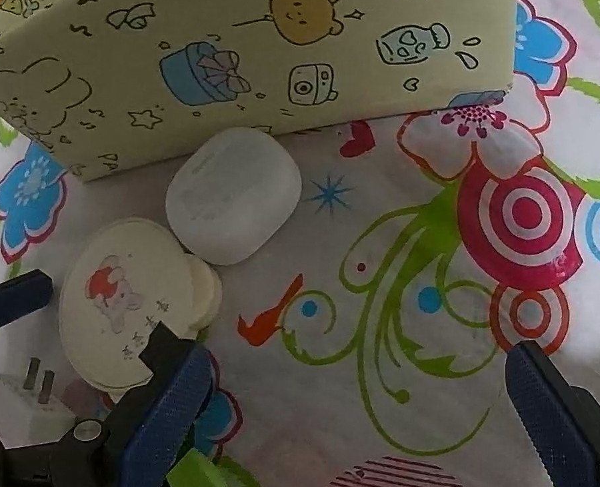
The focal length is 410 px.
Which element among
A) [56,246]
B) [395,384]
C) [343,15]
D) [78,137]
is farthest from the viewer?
[56,246]

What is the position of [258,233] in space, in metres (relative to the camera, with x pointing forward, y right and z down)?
(0.147, -0.015, -0.004)

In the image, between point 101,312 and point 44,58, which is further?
point 101,312

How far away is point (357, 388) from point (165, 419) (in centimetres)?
6.8

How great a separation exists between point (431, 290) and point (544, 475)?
0.079 m

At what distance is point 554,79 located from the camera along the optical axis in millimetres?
149

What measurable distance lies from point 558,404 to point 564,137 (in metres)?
0.117

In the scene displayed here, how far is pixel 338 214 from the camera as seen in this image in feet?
0.505

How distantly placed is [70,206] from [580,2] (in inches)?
11.87

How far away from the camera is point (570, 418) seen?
0.222ft

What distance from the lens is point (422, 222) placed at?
0.475ft

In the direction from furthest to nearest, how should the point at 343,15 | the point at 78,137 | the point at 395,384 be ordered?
1. the point at 78,137
2. the point at 395,384
3. the point at 343,15

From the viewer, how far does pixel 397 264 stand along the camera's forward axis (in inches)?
5.59

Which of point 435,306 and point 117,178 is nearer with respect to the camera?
point 435,306

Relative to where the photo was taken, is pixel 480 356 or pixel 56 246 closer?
pixel 480 356

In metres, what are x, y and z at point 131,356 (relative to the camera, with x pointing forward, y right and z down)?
(0.148, -0.067, 0.044)

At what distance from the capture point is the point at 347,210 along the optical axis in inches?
6.04

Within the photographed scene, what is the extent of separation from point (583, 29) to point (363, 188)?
15.0 cm

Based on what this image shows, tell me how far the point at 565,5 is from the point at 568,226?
0.136 m

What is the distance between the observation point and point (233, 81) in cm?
13.2

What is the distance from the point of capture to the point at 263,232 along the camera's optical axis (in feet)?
0.485

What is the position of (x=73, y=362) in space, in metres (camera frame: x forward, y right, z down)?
(0.155, -0.101, 0.052)

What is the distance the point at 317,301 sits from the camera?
0.146m
